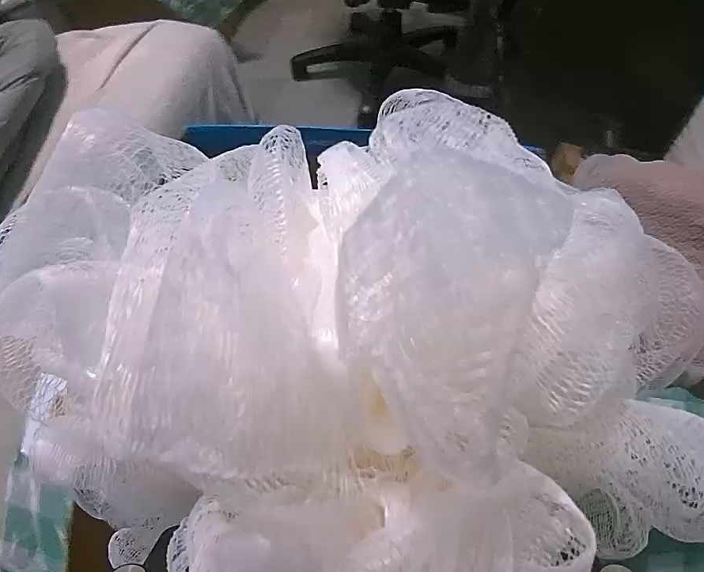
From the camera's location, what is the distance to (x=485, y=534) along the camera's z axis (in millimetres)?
60

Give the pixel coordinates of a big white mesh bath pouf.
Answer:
(340, 376)

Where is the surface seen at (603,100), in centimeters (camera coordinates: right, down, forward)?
(61.4, -48.7, 103.9)

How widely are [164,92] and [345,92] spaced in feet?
2.389

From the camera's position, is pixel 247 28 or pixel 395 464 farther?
pixel 247 28

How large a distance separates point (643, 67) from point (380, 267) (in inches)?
47.00

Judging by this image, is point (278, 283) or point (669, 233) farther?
point (669, 233)

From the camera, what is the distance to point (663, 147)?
3.612ft

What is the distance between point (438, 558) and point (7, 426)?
0.743m

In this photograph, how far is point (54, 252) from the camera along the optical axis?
8.0cm

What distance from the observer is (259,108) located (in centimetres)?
145.4

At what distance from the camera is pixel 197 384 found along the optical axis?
0.066m

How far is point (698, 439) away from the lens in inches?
2.97

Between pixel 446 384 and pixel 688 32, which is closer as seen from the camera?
pixel 446 384

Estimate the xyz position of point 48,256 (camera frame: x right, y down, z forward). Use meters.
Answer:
(-0.058, -0.008, 0.080)

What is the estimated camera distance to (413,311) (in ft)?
0.219

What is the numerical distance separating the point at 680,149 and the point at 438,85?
2.507 ft

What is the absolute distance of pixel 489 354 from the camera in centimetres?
6.6
